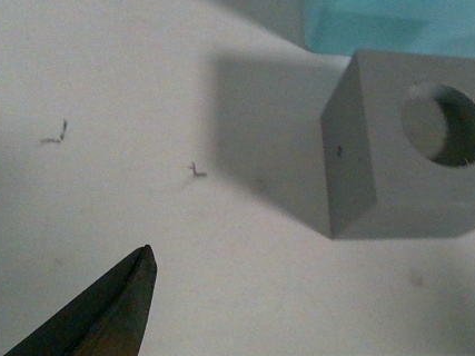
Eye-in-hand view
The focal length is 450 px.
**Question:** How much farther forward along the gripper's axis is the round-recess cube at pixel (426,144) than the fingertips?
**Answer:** 13.8 cm

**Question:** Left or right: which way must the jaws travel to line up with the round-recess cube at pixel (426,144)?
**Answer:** right

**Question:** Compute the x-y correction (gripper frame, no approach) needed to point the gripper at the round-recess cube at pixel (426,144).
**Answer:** right: 6.8 cm, down: 4.6 cm

